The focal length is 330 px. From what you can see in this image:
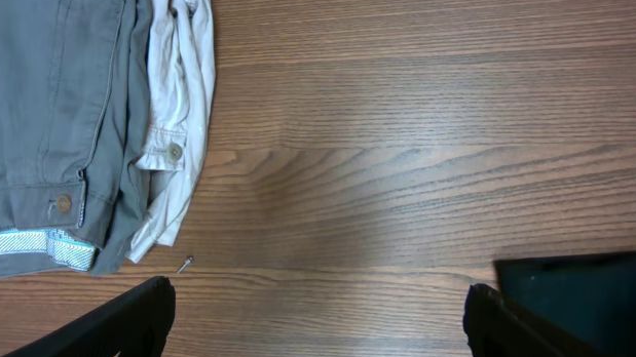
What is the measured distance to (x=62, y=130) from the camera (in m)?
0.26

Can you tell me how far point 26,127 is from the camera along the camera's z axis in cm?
26.6

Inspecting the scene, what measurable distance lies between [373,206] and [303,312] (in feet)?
0.43

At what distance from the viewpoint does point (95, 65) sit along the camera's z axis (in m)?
0.26

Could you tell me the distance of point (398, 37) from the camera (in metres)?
0.33

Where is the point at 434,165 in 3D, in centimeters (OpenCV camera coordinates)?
(11.5, -1.3, 32.8)

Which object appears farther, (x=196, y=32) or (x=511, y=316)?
(x=196, y=32)

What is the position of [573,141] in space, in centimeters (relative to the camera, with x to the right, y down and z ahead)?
(24.6, -3.6, 31.4)

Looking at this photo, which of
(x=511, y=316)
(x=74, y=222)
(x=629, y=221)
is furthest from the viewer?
(x=629, y=221)

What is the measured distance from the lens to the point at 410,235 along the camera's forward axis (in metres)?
0.33

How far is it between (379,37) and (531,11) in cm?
14.7

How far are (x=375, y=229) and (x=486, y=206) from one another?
0.362ft

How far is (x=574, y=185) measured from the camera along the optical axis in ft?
1.03

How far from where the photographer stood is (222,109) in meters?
0.35

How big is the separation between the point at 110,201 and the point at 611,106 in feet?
1.52

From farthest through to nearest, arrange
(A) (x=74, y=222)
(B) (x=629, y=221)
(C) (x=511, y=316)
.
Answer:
(B) (x=629, y=221)
(A) (x=74, y=222)
(C) (x=511, y=316)

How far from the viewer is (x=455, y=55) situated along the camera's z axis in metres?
0.32

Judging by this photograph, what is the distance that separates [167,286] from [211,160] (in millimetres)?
270

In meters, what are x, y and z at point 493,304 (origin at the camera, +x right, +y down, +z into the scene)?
(0.043, 0.031, 0.080)

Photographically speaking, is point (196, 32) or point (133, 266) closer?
point (196, 32)

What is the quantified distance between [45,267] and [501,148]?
0.45 metres

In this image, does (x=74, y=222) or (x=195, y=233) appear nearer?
(x=74, y=222)

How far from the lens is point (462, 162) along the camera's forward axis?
32.5 centimetres
